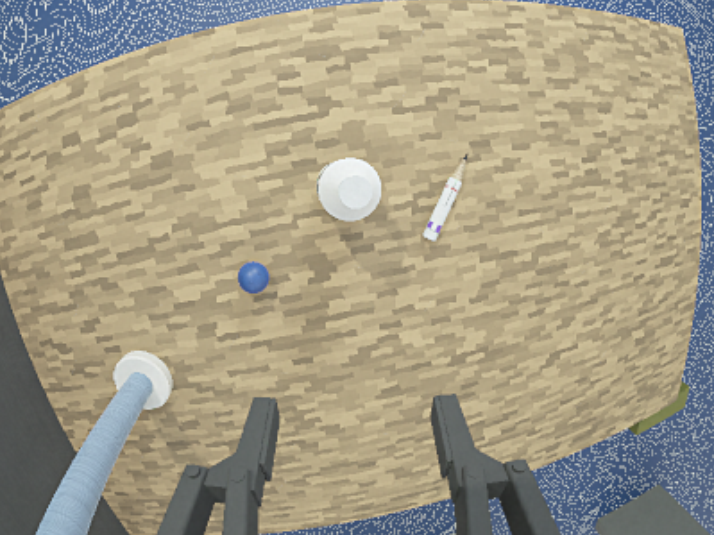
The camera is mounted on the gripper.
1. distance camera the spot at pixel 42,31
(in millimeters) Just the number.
878
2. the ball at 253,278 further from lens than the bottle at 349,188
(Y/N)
Y
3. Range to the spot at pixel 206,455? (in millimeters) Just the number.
558
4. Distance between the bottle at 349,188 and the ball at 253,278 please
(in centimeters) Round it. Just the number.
18
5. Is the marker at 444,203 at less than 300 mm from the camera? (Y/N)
N
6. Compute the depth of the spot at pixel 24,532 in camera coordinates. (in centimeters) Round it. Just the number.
33
